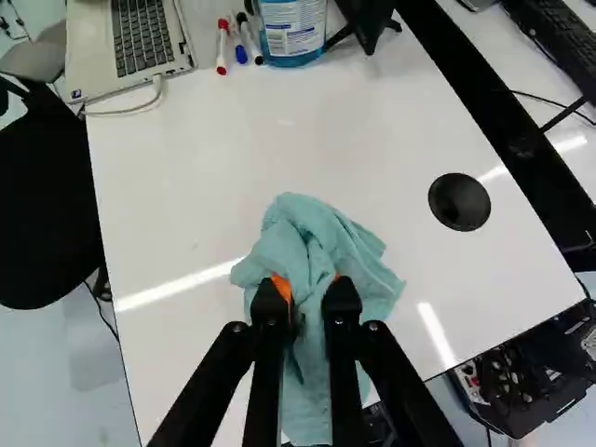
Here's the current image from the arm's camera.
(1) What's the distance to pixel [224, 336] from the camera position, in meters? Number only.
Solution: 0.118
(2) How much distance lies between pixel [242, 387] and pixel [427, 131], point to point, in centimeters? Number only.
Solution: 44.1
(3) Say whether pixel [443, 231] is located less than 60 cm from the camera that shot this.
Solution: Yes
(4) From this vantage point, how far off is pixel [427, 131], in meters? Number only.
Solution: 0.350
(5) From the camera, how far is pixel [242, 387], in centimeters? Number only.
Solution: 25.7
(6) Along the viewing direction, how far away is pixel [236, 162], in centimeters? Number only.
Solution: 34.0
